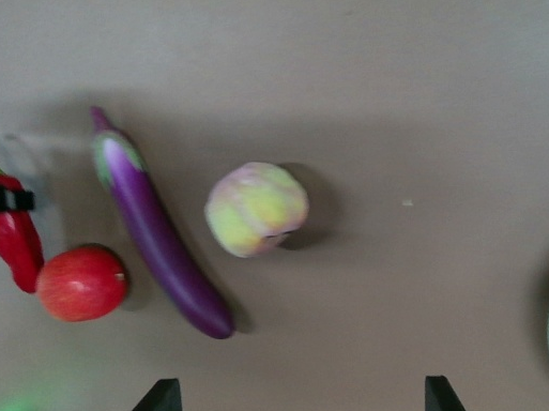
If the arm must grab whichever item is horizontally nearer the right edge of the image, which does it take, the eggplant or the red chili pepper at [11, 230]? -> The eggplant
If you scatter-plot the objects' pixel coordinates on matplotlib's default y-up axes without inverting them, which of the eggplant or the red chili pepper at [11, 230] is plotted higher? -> The red chili pepper
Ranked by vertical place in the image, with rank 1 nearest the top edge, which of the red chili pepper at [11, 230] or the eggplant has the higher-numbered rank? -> The red chili pepper
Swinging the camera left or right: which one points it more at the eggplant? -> Left
